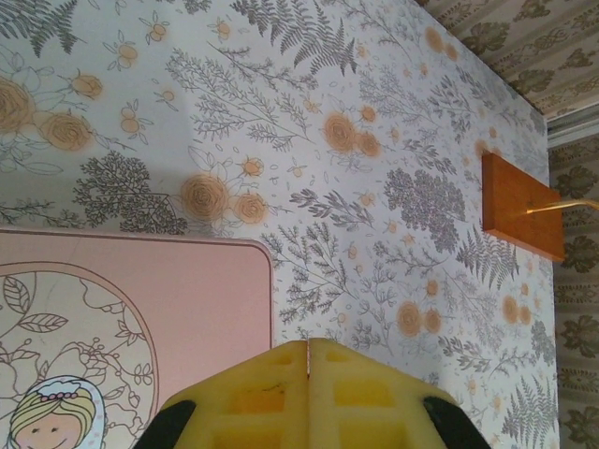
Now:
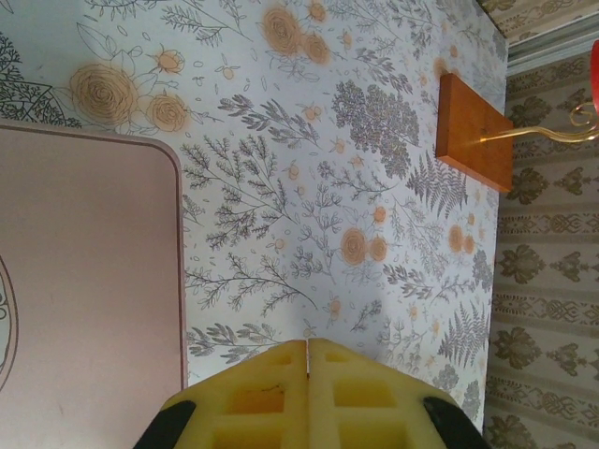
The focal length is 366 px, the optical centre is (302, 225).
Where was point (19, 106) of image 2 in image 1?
[146, 211]
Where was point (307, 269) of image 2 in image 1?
[366, 342]
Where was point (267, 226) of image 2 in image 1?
[330, 302]
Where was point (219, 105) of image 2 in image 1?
[290, 198]
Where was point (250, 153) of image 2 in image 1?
[315, 238]
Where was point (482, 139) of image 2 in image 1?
[528, 211]
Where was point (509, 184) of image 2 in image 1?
[562, 253]
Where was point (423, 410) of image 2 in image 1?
on the gripper
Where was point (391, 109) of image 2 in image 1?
[437, 190]
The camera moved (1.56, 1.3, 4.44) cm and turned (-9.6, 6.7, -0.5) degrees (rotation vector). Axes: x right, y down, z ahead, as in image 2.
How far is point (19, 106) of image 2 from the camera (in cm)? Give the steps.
Match in image 1: (146, 211)
Lens distortion: small
With the camera's turn undone = (146, 211) rotated by (9.6, -6.7, 0.5) degrees = (89, 144)
Shift in x = 89 - 19 = 70 px
Pixels from centre = 89 - 302 = -213 px
Depth = (focal length * move right - pixels from centre * move ahead) / shift = (366 * 1.56 - (-213) * 4.44) / 70 = (570.96 - (-945.72)) / 70 = 1516.68 / 70 = 21.7 cm
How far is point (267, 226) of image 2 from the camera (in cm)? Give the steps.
Match in image 1: (330, 302)
Lens distortion: small
With the camera's turn undone = (330, 302) rotated by (9.6, -6.7, 0.5) degrees = (287, 239)
Shift in x = 287 - 267 = 20 px
Pixels from centre = 287 - 302 = -15 px
Depth = (focal length * move right - pixels from centre * move ahead) / shift = (366 * 1.56 - (-15) * 4.44) / 20 = (570.96 - (-66.6)) / 20 = 637.56 / 20 = 31.9 cm
